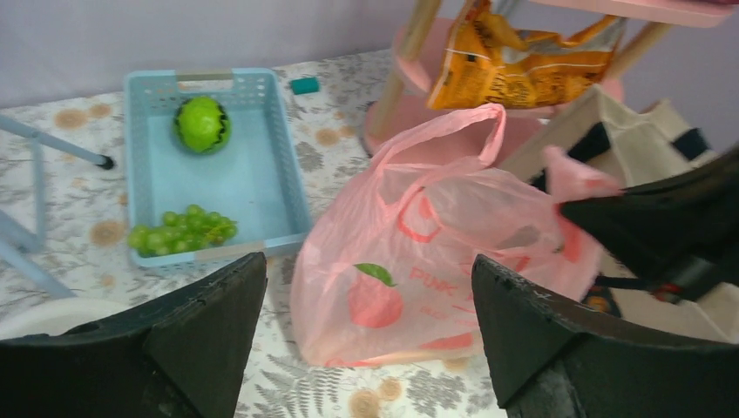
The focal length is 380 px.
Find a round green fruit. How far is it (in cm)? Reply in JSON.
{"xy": [202, 124], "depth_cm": 52.5}
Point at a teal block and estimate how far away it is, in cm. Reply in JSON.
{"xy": [304, 84], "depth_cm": 69.0}
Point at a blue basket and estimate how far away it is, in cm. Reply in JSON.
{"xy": [227, 183], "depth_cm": 57.0}
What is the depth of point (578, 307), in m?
0.09
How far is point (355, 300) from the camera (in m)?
0.42
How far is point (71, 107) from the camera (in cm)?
56.3
